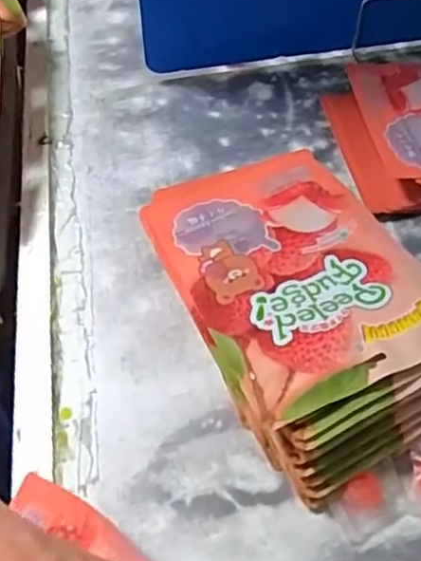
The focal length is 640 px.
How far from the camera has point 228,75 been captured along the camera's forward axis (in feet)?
2.20

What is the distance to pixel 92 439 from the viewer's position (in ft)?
1.50

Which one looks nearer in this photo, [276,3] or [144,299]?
[144,299]

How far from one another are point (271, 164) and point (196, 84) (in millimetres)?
163

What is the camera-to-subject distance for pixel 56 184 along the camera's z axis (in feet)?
1.91

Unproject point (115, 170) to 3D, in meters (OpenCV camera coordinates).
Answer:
(-0.088, -0.104, 0.591)

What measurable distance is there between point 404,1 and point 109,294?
429 millimetres

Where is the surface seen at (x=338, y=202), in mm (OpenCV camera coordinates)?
(104, -64, 514)

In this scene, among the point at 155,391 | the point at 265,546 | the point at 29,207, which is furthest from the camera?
the point at 29,207

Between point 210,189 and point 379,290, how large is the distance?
0.18 metres

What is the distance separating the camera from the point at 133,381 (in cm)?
47.9

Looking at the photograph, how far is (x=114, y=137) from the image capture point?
0.61 m

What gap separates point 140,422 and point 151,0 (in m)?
0.35

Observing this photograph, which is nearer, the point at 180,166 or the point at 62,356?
the point at 62,356

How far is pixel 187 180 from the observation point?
574 mm

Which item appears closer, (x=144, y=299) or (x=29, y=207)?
(x=144, y=299)

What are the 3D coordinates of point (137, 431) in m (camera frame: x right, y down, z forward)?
(-0.048, 0.096, 0.460)

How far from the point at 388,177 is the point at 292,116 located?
0.15m

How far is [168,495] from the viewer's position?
1.427 ft

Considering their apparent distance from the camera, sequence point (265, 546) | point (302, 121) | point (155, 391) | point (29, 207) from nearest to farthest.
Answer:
point (265, 546)
point (155, 391)
point (29, 207)
point (302, 121)

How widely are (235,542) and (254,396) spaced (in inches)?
3.38

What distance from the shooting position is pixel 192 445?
0.45 meters

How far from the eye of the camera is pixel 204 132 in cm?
62.1
